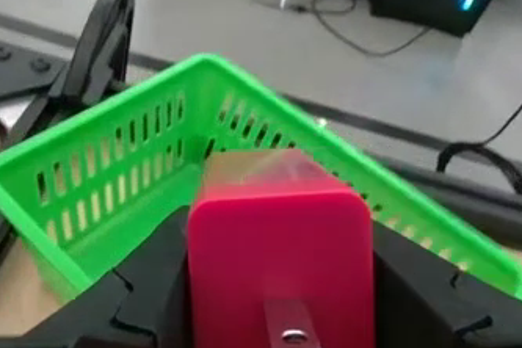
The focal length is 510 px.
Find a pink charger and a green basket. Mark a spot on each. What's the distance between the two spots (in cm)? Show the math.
Pink charger: at (281, 248), depth ≈ 7.9 cm
Green basket: at (85, 185), depth ≈ 19.4 cm
Offset in the image plane ≈ 6.0 cm
Depth offset = 19.4 - 7.9 = 11.5 cm
Distance = sqrt(offset in the image plane^2 + depth offset^2) = sqrt(6.0^2 + 11.5^2) = 13.0 cm
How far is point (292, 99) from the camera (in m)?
1.712
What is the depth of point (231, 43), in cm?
189.1
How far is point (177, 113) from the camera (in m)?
0.222
